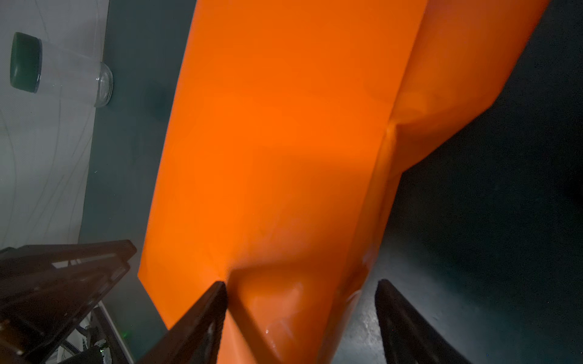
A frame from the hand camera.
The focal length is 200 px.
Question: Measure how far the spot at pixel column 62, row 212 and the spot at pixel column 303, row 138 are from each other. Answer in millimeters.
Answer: Somewhere around 671 millimeters.

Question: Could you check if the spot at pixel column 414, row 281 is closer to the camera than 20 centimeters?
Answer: Yes

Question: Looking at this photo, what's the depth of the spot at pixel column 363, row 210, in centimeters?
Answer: It's about 6.6 centimeters away.

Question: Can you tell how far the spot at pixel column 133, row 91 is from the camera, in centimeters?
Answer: Around 34.8 centimeters.

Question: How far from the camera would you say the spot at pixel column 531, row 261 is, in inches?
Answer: About 3.9 inches.

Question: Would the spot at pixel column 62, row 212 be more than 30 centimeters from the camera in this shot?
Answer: Yes

